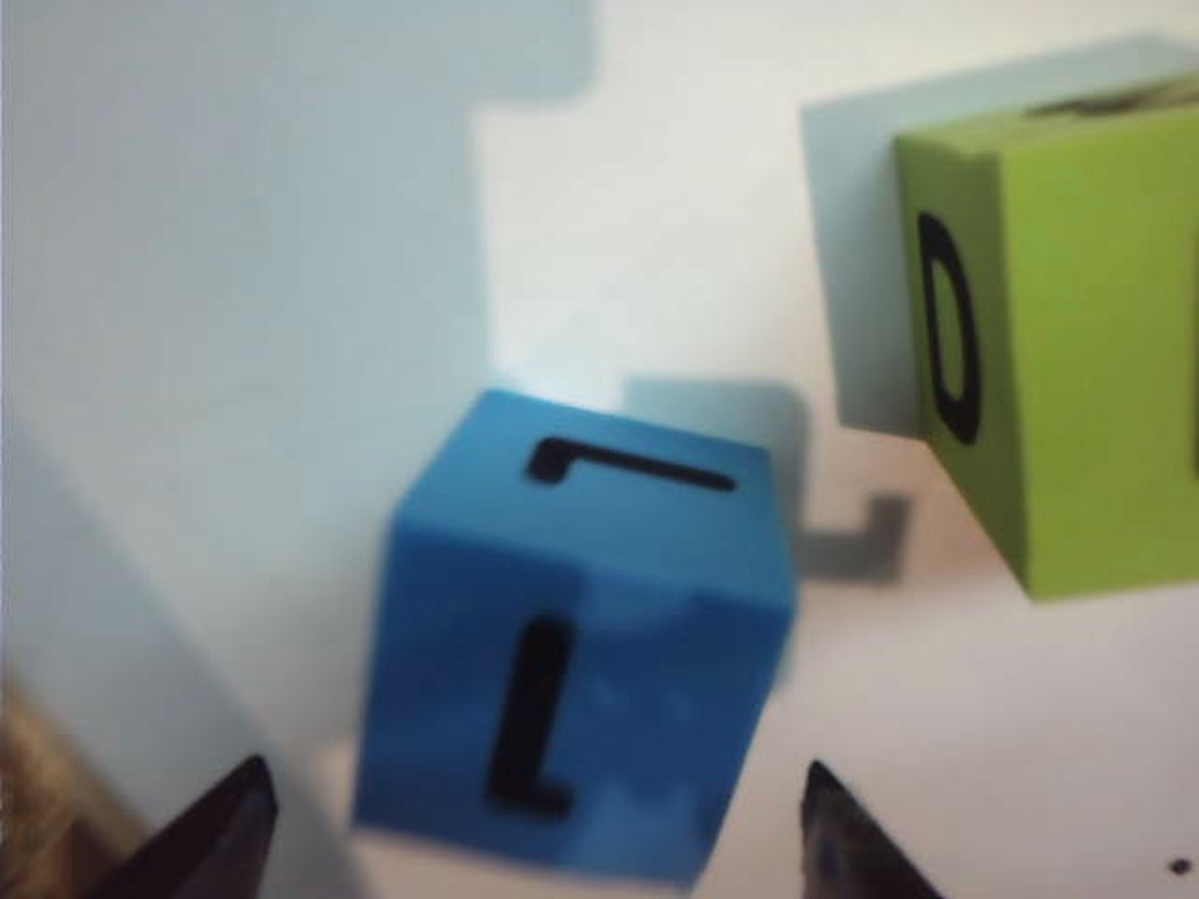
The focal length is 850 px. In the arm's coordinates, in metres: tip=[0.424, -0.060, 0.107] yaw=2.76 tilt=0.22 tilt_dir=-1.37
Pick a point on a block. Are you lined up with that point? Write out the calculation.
Block: pixel (589, 598)
Spot straight below the gripper: (562, 698)
Offset right in the picture: about 0.004 m
Offset up in the picture: about 0.015 m
Picture right, in the arm's axes = (cos(yaw), sin(yaw)) = (cos(2.76), sin(2.76)) = (-0.928, 0.372)
Picture up, in the arm's axes = (-sin(yaw), cos(yaw)) = (-0.372, -0.928)
Move = offset right * picture right + offset up * picture up = 0.004 * (-0.928, 0.372) + 0.015 * (-0.372, -0.928) = (-0.009, -0.012) m
Goal = tip + move = (0.424, -0.060) + (-0.009, -0.012) = (0.415, -0.072) m
Length of the move = sqrt((-0.009)^2 + (-0.012)^2) = 0.015 m
Lined up (within 0.02 m)? 0.015 < 0.02, so yes
